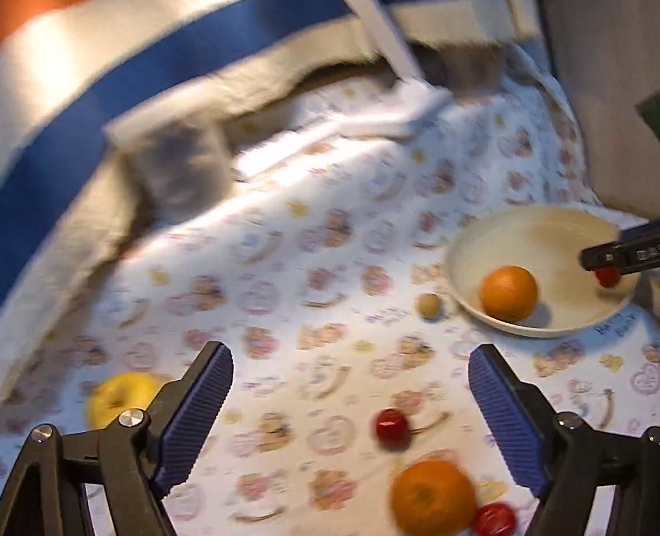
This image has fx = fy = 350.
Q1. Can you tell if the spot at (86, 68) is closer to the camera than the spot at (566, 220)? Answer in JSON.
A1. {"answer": true}

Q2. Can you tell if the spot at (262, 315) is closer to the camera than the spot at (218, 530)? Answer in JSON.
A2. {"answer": false}

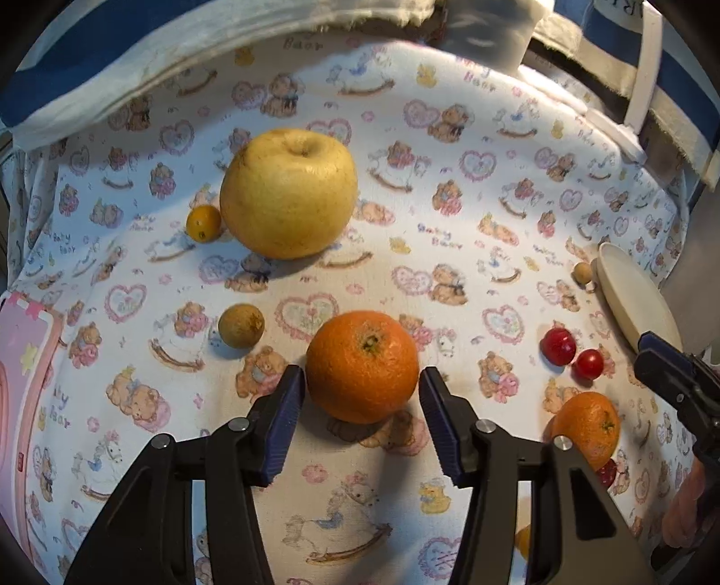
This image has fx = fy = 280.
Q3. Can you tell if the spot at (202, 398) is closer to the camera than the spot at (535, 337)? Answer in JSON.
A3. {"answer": true}

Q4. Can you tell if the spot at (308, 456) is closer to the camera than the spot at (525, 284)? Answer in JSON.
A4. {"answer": true}

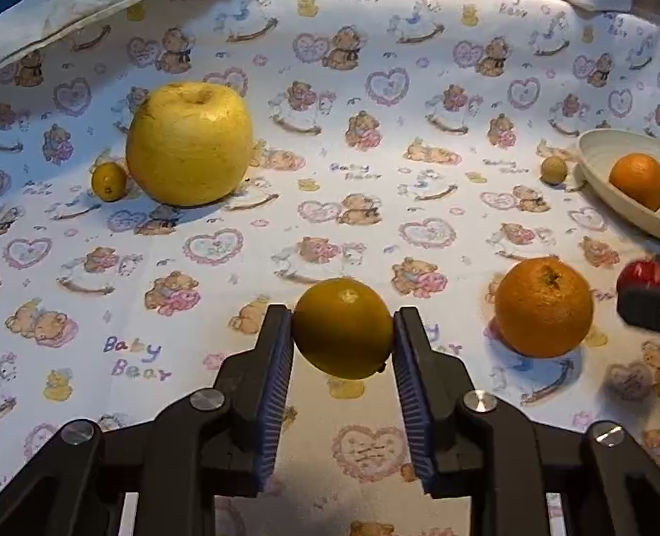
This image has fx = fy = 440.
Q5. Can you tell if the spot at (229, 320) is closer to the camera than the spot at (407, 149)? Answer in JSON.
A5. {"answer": true}

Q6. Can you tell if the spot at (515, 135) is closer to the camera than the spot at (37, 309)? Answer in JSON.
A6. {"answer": false}

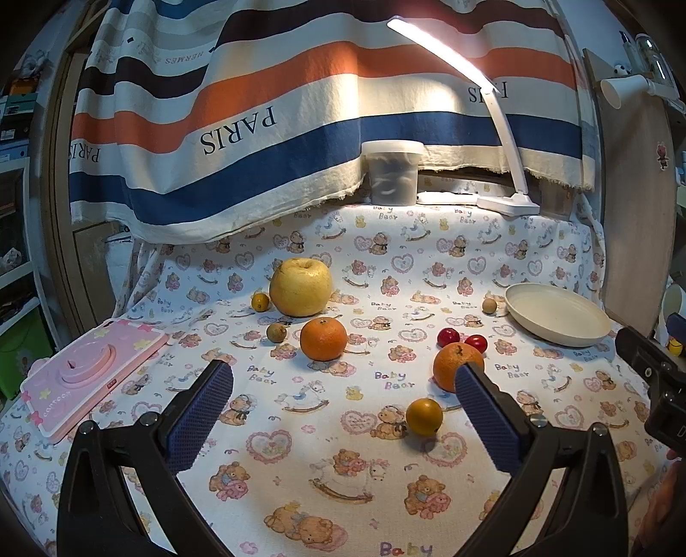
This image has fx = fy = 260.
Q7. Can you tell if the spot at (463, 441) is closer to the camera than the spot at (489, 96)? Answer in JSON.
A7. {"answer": true}

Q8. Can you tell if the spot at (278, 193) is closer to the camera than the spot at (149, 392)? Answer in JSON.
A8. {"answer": false}

